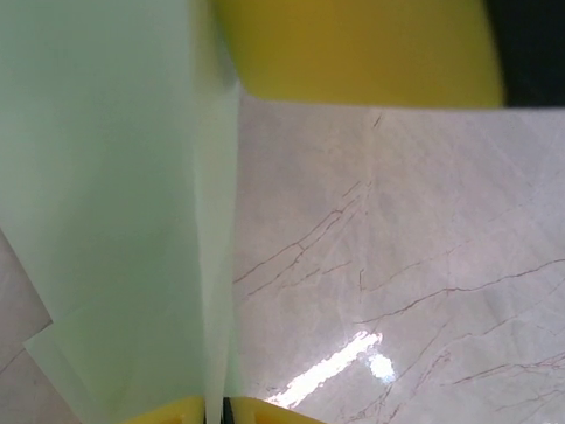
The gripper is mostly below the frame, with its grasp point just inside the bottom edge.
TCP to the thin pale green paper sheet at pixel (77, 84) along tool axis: 2.7 centimeters
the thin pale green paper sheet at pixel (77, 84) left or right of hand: left
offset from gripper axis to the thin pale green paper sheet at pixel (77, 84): left: 2.8 centimeters / up: 6.2 centimeters
